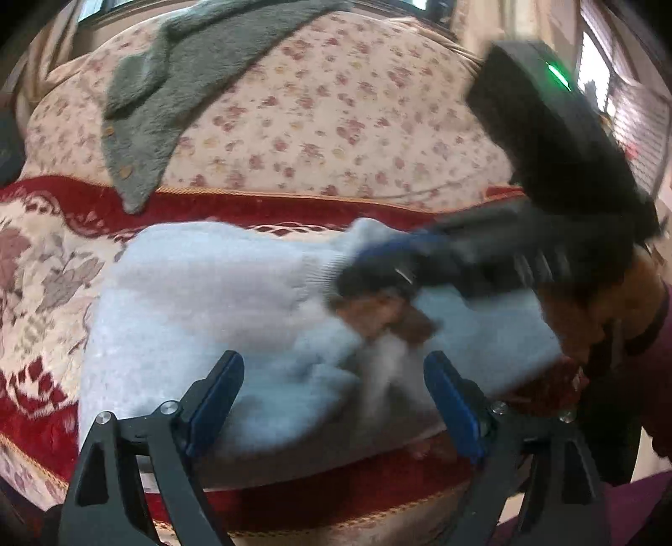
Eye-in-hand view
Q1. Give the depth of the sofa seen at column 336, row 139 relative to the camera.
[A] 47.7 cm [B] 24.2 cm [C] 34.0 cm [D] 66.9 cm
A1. A

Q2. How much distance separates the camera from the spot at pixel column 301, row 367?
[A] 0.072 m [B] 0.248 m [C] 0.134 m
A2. C

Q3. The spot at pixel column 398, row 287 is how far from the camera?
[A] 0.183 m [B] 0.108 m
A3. B

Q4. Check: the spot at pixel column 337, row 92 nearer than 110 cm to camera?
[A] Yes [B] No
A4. A

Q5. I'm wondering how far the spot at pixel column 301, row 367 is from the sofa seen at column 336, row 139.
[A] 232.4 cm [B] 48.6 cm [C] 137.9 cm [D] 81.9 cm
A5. B

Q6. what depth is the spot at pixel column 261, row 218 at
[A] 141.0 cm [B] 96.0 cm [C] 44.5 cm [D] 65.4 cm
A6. C

